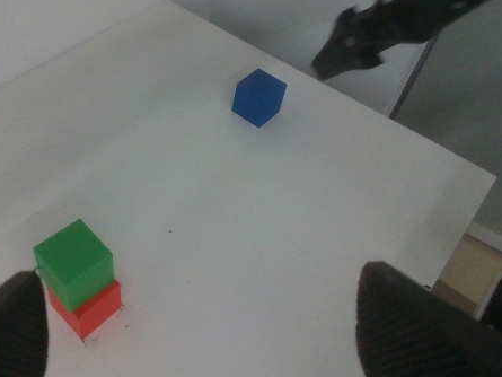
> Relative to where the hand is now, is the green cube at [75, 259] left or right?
Measured against the claw, the green cube at [75, 259] lies left.
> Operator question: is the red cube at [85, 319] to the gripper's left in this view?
Yes.
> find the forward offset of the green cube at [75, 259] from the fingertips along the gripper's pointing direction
The remaining forward travel before the fingers are even with the green cube at [75, 259] is 0.282 m.
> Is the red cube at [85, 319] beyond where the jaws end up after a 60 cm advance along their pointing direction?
No.
